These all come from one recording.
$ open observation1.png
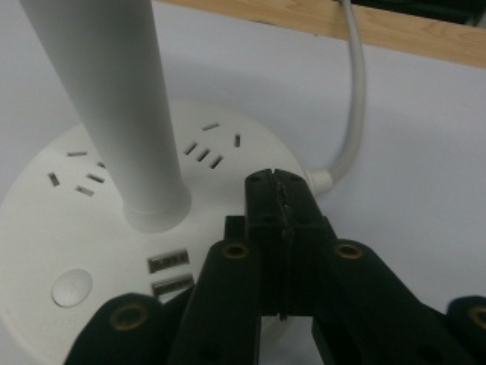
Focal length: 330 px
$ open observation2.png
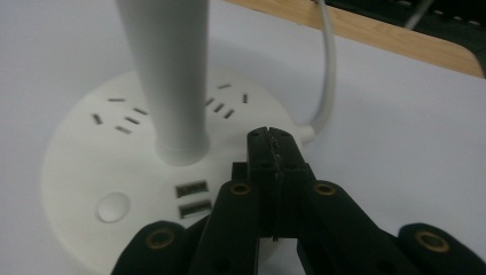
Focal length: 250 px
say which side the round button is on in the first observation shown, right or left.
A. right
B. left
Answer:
B.
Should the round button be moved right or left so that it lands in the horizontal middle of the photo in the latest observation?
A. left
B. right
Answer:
B.
